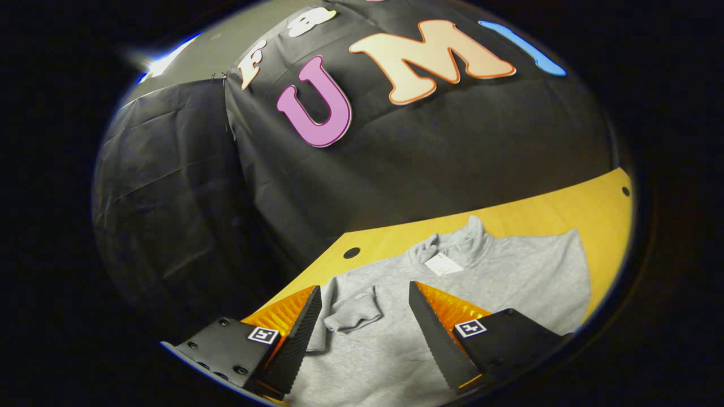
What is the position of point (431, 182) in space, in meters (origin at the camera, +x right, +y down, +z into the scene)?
(0.179, -0.079, 0.452)

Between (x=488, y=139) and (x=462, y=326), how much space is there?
0.433m

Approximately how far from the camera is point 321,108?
18.77 inches

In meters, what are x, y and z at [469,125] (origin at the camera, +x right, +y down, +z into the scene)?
(0.245, -0.218, 0.328)

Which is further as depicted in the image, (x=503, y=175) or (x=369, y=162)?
(x=369, y=162)

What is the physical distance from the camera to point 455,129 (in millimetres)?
349

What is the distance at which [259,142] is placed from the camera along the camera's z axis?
0.673 meters

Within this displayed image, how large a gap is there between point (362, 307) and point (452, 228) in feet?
0.980

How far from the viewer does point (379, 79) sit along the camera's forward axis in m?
0.355

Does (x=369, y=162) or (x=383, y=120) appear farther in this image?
(x=369, y=162)

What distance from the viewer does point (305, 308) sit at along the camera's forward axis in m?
0.102

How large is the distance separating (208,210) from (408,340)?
90.1cm

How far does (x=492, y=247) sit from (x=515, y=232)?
0.077 metres

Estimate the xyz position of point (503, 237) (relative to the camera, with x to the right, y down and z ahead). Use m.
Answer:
(0.269, 0.063, 0.270)

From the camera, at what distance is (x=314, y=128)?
1.721 feet

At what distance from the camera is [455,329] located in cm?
6.4

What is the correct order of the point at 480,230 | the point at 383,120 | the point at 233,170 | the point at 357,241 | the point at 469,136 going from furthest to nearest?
the point at 233,170
the point at 357,241
the point at 383,120
the point at 469,136
the point at 480,230

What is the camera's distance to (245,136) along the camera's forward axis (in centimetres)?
69.5

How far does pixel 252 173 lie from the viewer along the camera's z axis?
2.530 feet

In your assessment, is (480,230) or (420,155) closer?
(480,230)

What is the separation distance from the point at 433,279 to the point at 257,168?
0.857m

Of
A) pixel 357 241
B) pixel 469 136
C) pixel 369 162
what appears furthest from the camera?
pixel 357 241

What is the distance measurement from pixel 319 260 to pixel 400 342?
0.433m
